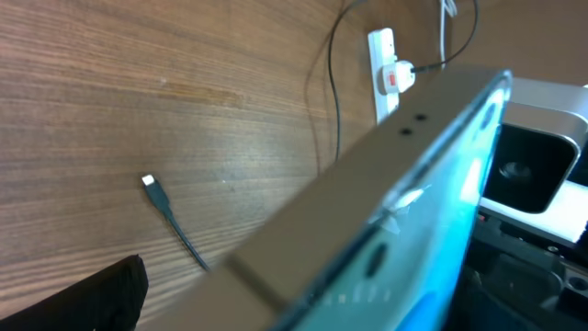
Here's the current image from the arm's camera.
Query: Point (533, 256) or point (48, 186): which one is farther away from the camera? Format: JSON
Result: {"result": "point (48, 186)"}
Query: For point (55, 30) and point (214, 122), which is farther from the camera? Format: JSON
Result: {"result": "point (214, 122)"}
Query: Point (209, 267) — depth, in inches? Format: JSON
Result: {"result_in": 11.7}
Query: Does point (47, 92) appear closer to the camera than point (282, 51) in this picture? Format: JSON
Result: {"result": true}
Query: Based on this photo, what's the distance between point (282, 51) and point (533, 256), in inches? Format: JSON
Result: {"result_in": 12.2}
